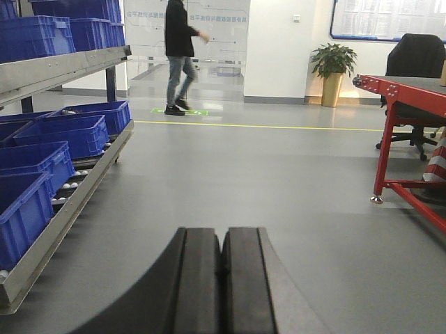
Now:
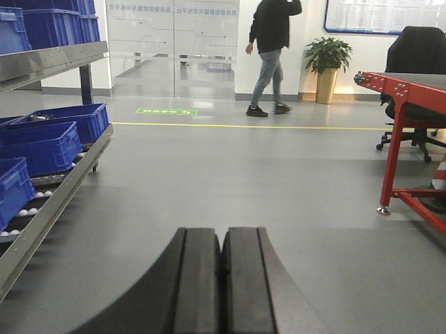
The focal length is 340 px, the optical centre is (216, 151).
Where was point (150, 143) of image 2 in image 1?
[164, 139]
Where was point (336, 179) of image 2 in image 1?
[336, 173]
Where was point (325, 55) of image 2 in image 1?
[330, 60]
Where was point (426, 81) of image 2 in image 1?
[416, 83]
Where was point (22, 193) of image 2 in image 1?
[65, 170]
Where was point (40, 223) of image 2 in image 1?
[82, 193]
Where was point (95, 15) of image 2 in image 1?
[121, 23]
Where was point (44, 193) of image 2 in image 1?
[81, 172]
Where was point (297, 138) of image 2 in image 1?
[301, 137]
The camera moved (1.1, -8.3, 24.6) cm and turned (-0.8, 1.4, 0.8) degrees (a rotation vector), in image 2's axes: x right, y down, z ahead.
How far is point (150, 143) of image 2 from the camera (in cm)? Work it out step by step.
Match in image 1: (164, 139)
Lens distortion: small
Corrected for the turn = (164, 139) rotated by (0.8, -1.4, -0.8) degrees = (155, 135)
Shift in y = 135 - 143 = -8 px, too small to triangulate
Estimated depth ≈ 308.8 cm
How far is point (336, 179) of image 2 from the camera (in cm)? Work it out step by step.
Match in image 1: (336, 173)
Lens distortion: small
Corrected for the turn = (336, 173) rotated by (0.8, -1.4, -0.8) degrees = (327, 166)
Shift in y = 166 - 179 = -13 px
Pixels from centre = 166 - 151 = 15 px
Depth = (focal length * move down - pixels from centre * move ahead) / shift = (340 * (-8.3) - 15 * 24.6) / (-13) = (-2822 - 369) / (-13) = -3191 / (-13) = 245.5 cm
